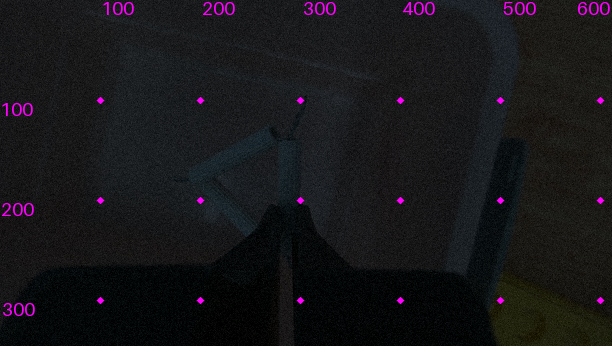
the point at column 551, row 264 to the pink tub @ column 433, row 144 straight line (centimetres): 22.6
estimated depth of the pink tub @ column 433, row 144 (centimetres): 17.0
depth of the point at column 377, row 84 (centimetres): 24.2
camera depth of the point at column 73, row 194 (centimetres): 26.5
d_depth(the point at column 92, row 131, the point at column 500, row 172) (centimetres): 10.7
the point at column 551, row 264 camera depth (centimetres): 29.0
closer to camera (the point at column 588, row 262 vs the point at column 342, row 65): point at column 342, row 65
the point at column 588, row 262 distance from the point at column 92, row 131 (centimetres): 46.8
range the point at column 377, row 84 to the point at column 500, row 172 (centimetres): 11.7
